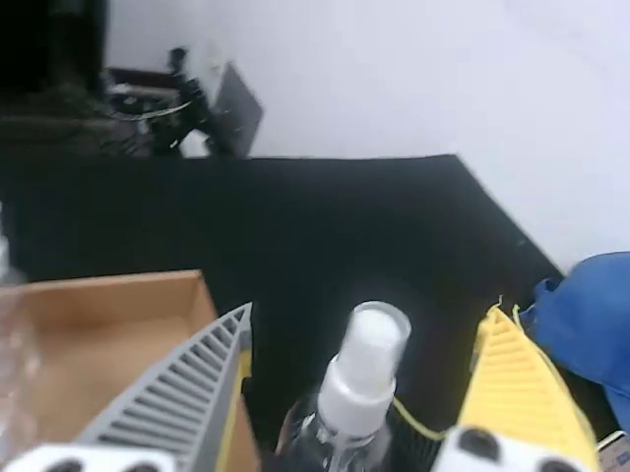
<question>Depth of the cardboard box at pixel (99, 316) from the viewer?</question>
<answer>13.3 inches</answer>
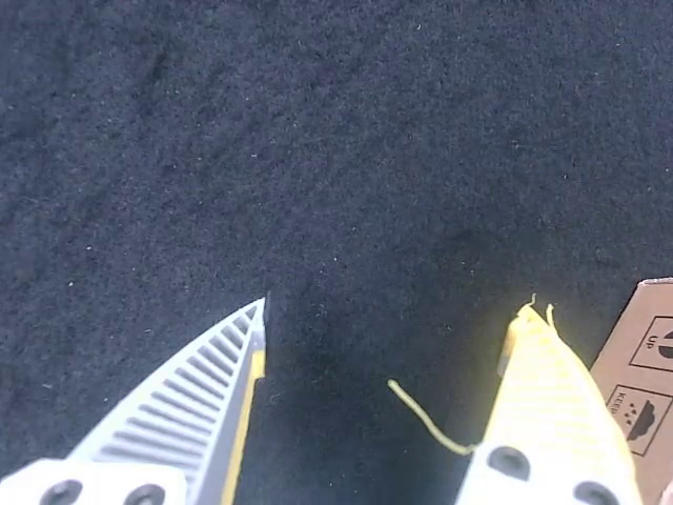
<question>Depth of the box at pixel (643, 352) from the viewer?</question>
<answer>6.7 inches</answer>
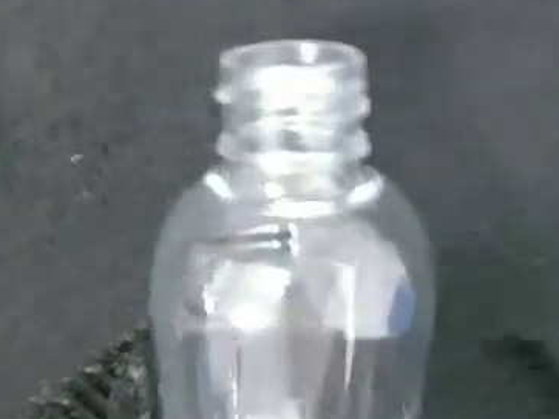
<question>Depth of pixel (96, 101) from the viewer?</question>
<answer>4.4 inches</answer>
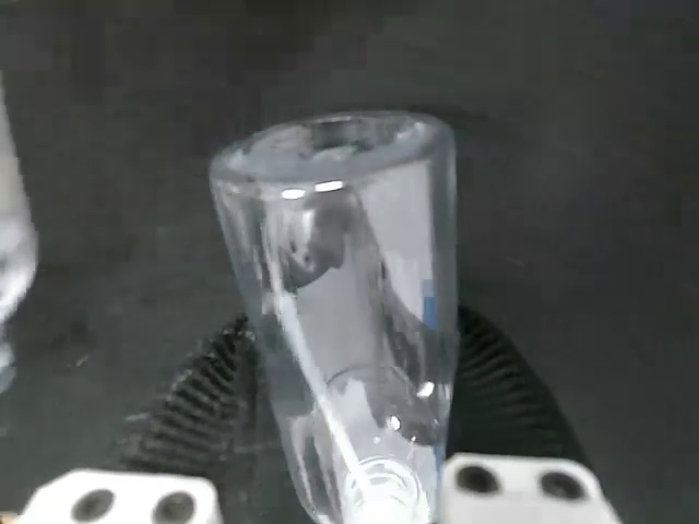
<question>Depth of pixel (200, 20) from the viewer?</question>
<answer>4.0 inches</answer>
